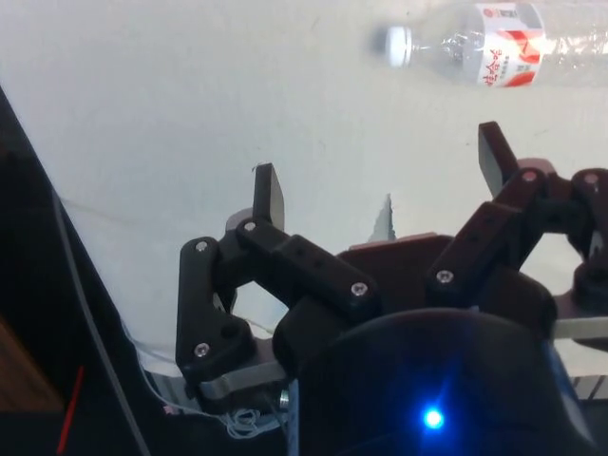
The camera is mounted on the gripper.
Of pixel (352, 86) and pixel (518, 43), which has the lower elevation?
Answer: Pixel (352, 86).
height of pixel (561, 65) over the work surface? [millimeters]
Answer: 63 mm.
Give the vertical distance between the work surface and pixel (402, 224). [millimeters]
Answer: 0 mm.
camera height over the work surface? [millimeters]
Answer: 491 mm.
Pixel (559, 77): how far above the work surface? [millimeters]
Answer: 63 mm.
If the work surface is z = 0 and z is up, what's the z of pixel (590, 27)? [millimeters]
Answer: 50 mm.
